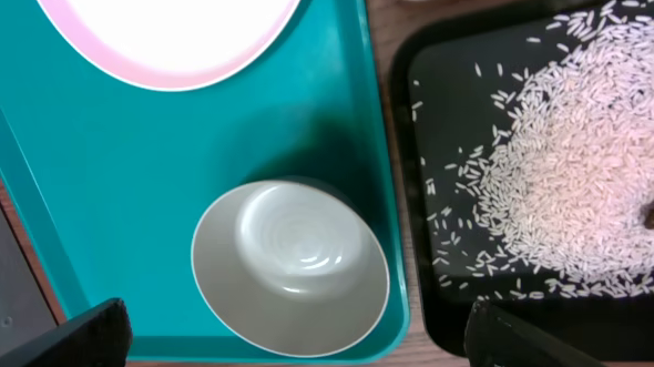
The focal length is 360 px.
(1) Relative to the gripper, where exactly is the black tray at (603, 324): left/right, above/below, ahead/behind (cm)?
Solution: Right by 19.0 centimetres; down by 9.7 centimetres; forward by 9.5 centimetres
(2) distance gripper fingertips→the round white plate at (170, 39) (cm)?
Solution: Roughly 19.7 centimetres
